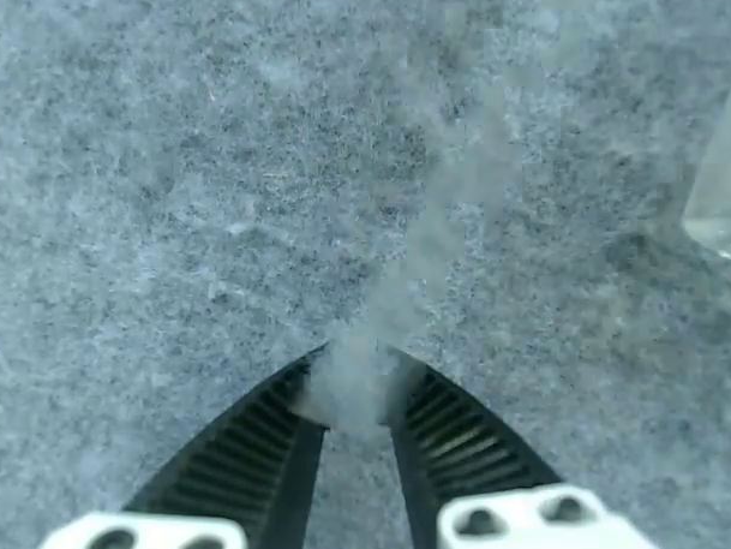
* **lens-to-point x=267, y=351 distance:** 14 centimeters
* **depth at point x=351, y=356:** 13 centimeters
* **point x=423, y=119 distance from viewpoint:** 14 centimeters
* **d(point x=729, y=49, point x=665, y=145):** 3 centimeters
